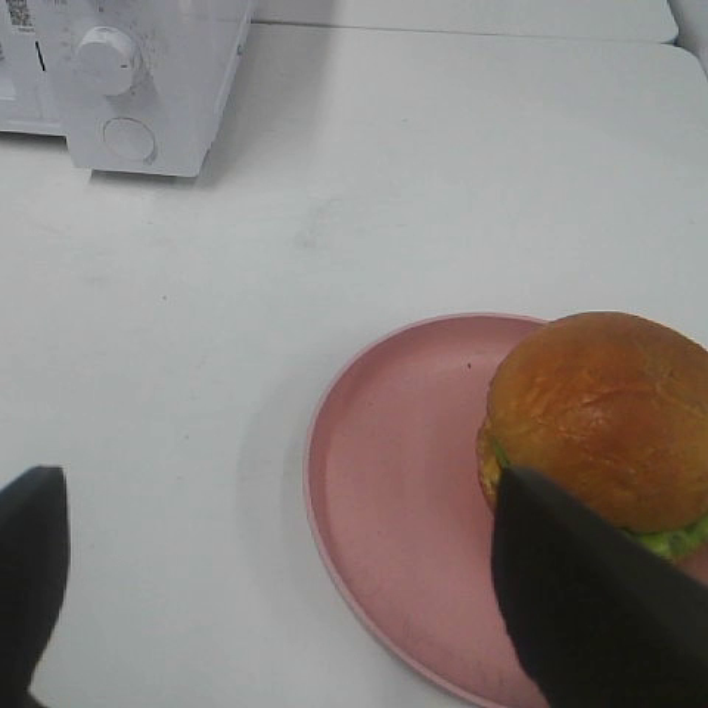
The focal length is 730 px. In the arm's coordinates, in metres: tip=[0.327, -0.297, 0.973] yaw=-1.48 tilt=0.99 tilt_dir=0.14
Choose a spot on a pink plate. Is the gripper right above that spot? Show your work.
Pink plate: pixel (401, 472)
Spot straight below the gripper: below the picture
Error right in the picture ≈ 0.051 m
Error up in the picture ≈ 0.118 m
Picture right, in the arm's axes = (cos(yaw), sin(yaw)) = (cos(-1.48), sin(-1.48)) = (0.091, -0.996)
Picture up, in the arm's axes = (-sin(yaw), cos(yaw)) = (0.996, 0.091)
Move = error right × picture right + error up × picture up = 0.051 × (0.091, -0.996) + 0.118 × (0.996, 0.091) = (0.122, -0.040) m
New position = tip + move = (0.327, -0.297) + (0.122, -0.040) = (0.449, -0.337) m
Length of the move = √(0.122² + (-0.040)²) = 0.128 m
Lined up (within 0.02 m)? 0.128 ≥ 0.02, so no
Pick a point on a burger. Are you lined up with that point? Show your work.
Burger: pixel (615, 421)
Spot straight below the gripper: below the picture
Error right in the picture ≈ 0.125 m
Error up in the picture ≈ 0.096 m
Picture right, in the arm's axes = (cos(yaw), sin(yaw)) = (cos(-1.48), sin(-1.48)) = (0.091, -0.996)
Picture up, in the arm's axes = (-sin(yaw), cos(yaw)) = (0.996, 0.091)
Move = error right × picture right + error up × picture up = 0.125 × (0.091, -0.996) + 0.096 × (0.996, 0.091) = (0.107, -0.116) m
New position = tip + move = (0.327, -0.297) + (0.107, -0.116) = (0.434, -0.413) m
Length of the move = √(0.107² + (-0.116)²) = 0.158 m
Lined up (within 0.02 m)? 0.158 ≥ 0.02, so no
